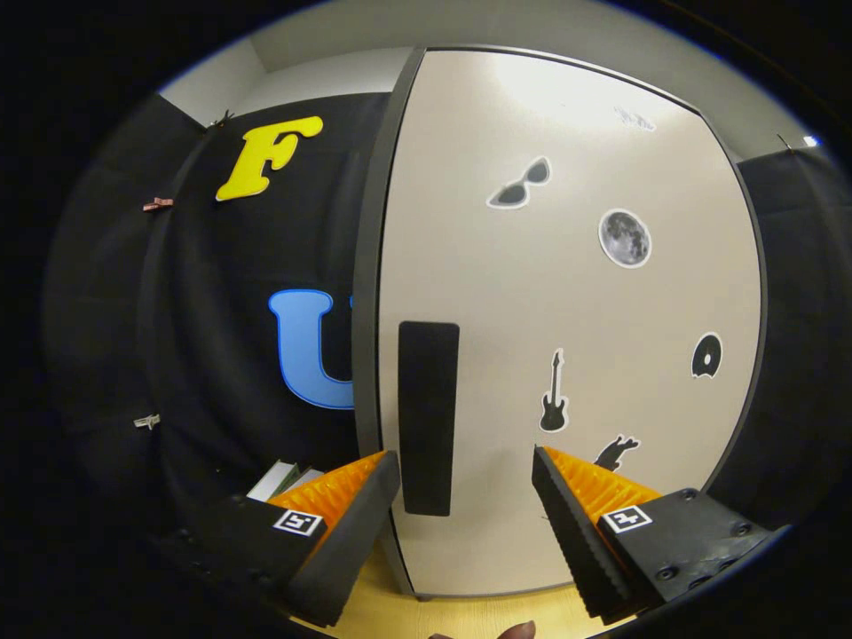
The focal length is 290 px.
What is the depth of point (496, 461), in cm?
18.0
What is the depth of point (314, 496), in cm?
8.6
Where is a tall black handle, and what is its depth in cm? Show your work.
Pixel: (428, 417)
Opposite edges: (397, 417), (454, 420)
Size in the image = √((454 − 397)² + (420 − 417)²) = 57 px
Physical size ≈ 3.5 cm
Depth = focal length × physical size ÷ size in the image = 290 × 3.5 ÷ 57 = 17.8 cm
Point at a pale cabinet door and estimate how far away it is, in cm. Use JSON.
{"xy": [574, 356], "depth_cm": 17.4}
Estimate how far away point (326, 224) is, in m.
0.578
